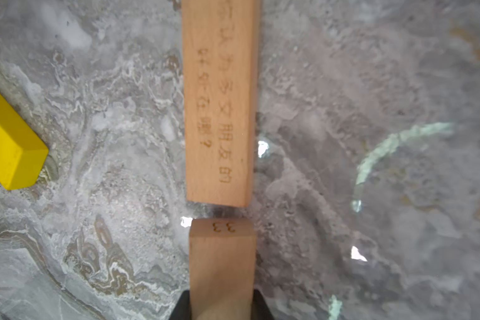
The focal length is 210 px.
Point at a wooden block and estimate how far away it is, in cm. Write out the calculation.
Location: (221, 239)
Opposite edges: (190, 296), (252, 296)
Span in the image = 252 - 190 = 62 px
True span ≈ 2.4 cm
Distance = focal length * true span / span in the image = 210 * 2.4 / 62 = 8.1 cm
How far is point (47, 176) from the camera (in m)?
0.13
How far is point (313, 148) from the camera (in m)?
0.08
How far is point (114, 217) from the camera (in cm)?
11.9
